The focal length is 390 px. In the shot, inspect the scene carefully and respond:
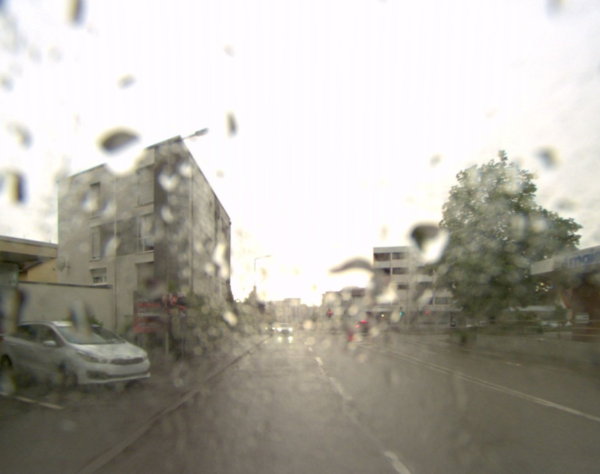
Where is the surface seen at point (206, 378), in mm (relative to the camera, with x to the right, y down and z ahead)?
(-2522, 3762, 9947)

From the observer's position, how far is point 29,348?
329 inches

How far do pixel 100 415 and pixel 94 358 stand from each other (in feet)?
5.45

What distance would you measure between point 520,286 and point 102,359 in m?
27.4

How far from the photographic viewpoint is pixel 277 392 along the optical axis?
8.39m

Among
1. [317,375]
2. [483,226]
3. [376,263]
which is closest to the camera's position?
[317,375]

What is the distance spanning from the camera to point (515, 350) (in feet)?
63.8

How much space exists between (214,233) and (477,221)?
19539 mm

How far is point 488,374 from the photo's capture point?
36.0ft

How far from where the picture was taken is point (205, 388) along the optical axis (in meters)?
8.84

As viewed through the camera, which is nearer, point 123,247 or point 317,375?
point 317,375

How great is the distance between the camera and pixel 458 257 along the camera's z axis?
29889 mm

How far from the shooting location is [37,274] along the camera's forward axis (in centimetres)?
4031

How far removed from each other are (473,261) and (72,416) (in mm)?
24303

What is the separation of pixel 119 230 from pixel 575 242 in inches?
1228

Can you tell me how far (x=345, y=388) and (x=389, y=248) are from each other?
66855 mm

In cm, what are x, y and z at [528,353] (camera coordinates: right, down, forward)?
(1084, 555, 1837)

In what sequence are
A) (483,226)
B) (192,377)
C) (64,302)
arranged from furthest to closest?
1. (483,226)
2. (64,302)
3. (192,377)

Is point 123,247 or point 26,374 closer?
point 26,374

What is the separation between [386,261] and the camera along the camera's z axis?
242 ft

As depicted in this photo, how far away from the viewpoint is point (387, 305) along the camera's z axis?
7210 centimetres

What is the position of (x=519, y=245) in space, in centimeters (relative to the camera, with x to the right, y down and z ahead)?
(1509, 74, 2832)

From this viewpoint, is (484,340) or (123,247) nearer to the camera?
(484,340)
